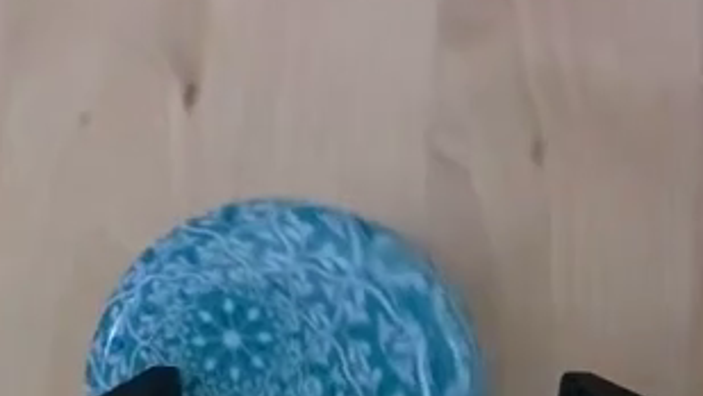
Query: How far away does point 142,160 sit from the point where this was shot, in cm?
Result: 15.1 centimetres
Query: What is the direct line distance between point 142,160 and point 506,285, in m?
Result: 0.077 metres
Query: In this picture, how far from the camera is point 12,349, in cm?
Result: 15.1 centimetres
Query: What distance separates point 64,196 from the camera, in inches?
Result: 6.0 inches
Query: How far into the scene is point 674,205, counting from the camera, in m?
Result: 0.133 metres
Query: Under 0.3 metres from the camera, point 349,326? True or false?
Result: True
